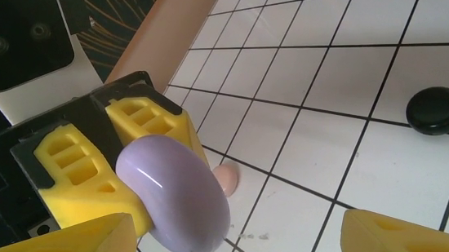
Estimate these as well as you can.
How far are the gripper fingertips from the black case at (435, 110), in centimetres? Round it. About 28 centimetres from the black case at (435, 110).
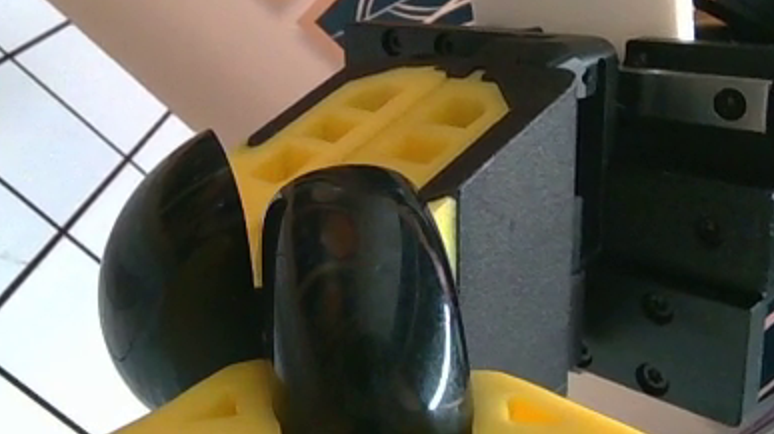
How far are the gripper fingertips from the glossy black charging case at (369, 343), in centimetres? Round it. About 2 centimetres from the glossy black charging case at (369, 343).
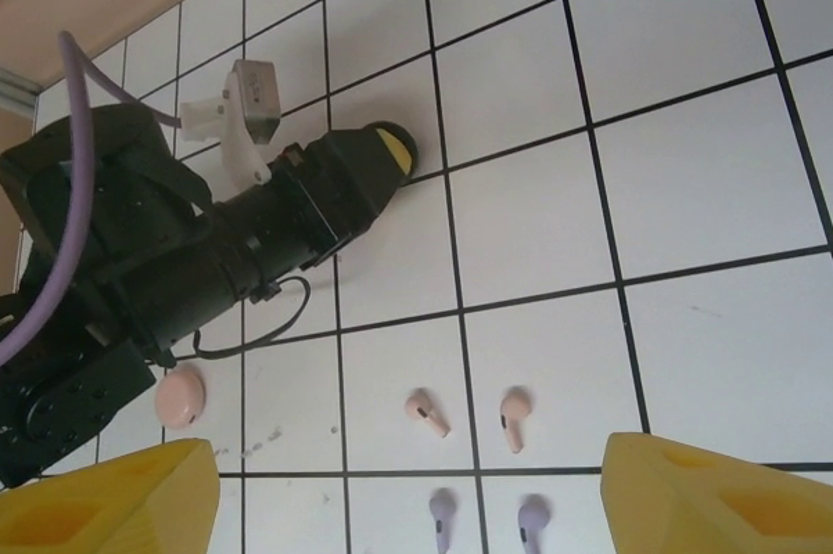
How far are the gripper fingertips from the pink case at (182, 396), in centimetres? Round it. About 42 centimetres from the pink case at (182, 396).
